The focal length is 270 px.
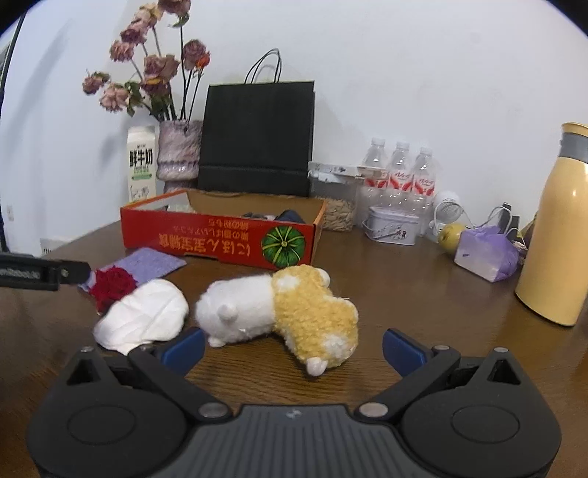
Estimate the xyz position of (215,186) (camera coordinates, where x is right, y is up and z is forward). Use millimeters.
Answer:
(-183, 180, 592)

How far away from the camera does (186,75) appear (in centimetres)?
46.7

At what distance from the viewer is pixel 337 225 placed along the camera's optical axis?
0.597 m

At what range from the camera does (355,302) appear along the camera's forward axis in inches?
12.50

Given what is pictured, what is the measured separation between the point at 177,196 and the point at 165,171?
3.44 inches

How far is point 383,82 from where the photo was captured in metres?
0.550

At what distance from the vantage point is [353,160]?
640 millimetres

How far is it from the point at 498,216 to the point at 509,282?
1.031 feet

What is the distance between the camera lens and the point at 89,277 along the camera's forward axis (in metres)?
0.181

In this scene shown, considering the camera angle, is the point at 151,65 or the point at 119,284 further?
the point at 151,65

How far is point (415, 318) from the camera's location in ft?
0.952

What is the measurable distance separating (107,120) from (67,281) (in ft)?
2.798

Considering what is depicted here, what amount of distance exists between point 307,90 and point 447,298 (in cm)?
46.9

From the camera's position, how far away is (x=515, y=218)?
1.838 ft

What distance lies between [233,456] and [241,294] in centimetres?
17.9

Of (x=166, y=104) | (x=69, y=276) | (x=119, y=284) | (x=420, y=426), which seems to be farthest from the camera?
(x=166, y=104)

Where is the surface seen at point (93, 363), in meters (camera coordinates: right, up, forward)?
(-0.063, -0.031, 0.064)

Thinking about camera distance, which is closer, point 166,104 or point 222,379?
point 222,379

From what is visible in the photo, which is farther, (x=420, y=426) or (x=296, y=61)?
(x=296, y=61)

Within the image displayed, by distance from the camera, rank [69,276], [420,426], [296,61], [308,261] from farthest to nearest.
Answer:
[296,61], [308,261], [69,276], [420,426]

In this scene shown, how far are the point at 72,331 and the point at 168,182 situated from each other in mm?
489

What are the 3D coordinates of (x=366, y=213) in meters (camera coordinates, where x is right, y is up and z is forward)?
(0.171, 0.122, 0.626)

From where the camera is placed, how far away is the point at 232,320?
203mm
